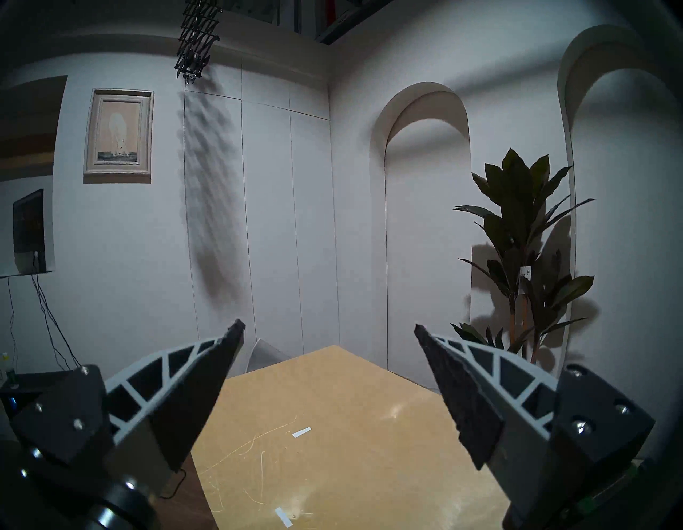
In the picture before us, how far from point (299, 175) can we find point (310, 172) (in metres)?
0.111

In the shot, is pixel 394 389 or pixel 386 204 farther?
pixel 386 204

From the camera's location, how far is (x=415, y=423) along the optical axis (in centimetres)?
57.1

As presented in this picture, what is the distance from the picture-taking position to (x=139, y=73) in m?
1.318

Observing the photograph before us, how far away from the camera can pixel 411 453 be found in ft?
1.574

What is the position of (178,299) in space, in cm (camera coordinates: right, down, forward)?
(-100.2, 23.1, 159.4)

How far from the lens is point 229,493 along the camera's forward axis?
390mm

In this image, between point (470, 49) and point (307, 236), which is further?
point (307, 236)

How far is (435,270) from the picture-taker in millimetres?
1795

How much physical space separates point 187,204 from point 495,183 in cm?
171.0

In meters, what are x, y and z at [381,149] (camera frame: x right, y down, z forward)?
(0.377, -0.911, 2.029)

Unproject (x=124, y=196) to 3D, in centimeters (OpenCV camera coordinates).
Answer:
(-124.2, -39.4, 137.0)

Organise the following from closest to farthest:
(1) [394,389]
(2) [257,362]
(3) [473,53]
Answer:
1. (1) [394,389]
2. (3) [473,53]
3. (2) [257,362]

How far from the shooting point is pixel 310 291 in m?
2.210

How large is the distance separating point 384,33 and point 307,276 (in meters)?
1.980

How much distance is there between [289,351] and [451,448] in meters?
1.796

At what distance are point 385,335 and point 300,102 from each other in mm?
2086

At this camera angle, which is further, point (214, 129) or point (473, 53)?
point (214, 129)

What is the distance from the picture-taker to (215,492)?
1.280 ft

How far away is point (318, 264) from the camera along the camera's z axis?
224.2 centimetres

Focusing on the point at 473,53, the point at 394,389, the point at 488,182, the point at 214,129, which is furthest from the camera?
the point at 214,129

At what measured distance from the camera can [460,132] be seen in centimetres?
155.6

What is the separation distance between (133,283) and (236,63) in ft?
5.501
